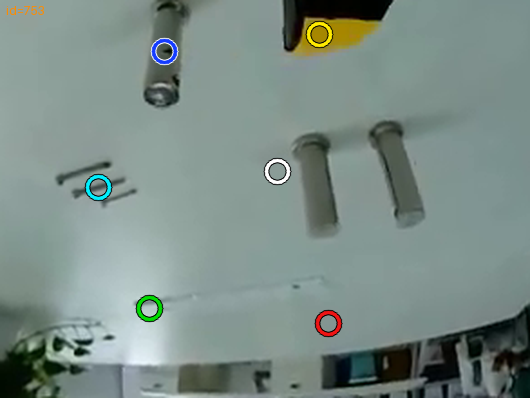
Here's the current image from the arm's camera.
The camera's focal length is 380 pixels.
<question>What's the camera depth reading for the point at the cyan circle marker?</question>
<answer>approximately 281 mm</answer>
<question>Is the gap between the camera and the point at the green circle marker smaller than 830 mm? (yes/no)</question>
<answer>yes</answer>
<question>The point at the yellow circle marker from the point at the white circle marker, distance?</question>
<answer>approximately 182 mm</answer>
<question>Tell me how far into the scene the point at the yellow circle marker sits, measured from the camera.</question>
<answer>approximately 103 mm</answer>
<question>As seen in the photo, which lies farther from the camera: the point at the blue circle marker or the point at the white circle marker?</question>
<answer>the point at the white circle marker</answer>
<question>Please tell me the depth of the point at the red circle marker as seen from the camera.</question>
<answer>approximately 666 mm</answer>
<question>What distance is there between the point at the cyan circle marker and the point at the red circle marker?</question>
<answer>approximately 514 mm</answer>
